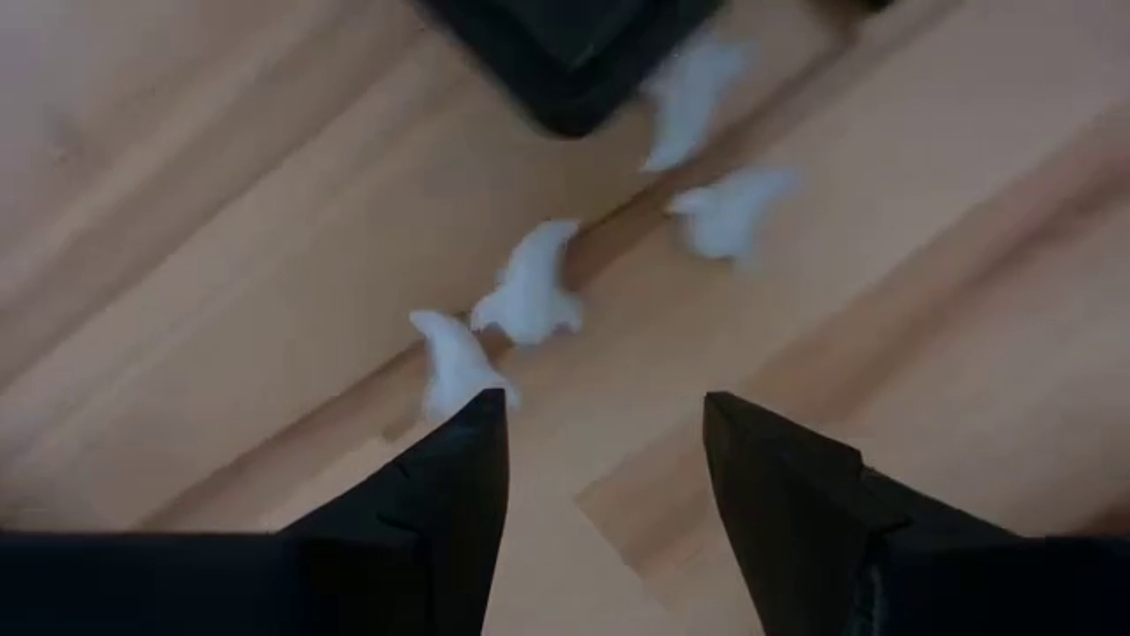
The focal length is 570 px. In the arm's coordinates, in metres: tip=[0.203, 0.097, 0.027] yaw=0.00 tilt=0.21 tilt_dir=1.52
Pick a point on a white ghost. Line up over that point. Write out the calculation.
White ghost: pixel (527, 306)
Spot straight below the gripper: (606, 376)
Gap right in the picture ≈ -0.020 m
Gap up in the picture ≈ 0.018 m
Picture right, in the arm's axes = (cos(yaw), sin(yaw)) = (cos(0.00), sin(0.00)) = (1.000, 0.000)
Picture up, in the arm's axes = (-sin(yaw), cos(yaw)) = (0.000, 1.000)
Move = gap right × picture right + gap up × picture up = -0.020 × (1.000, 0.000) + 0.018 × (0.000, 1.000) = (-0.020, 0.018) m
New position = tip + move = (0.203, 0.097) + (-0.020, 0.018) = (0.183, 0.115) m
Length of the move = √((-0.020)² + 0.018²) = 0.027 m
Already lined up (within 0.02 m)? 0.027 ≥ 0.02, so no
